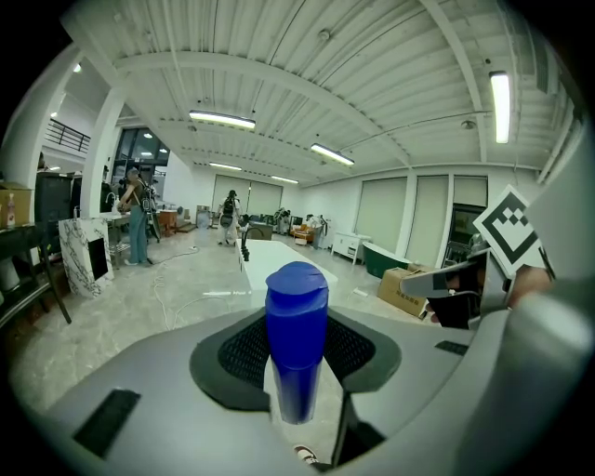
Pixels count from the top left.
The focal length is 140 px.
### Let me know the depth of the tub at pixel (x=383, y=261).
Approx. 2.77 m

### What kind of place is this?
A large indoor workspace

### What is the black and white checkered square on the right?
It looks like a printed visual marker, the kind used for tracking.

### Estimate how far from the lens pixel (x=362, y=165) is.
Approx. 3.74 m

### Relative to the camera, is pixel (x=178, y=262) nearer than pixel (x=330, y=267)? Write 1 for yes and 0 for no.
1

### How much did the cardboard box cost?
The photo can't show what the cardboard box cost.

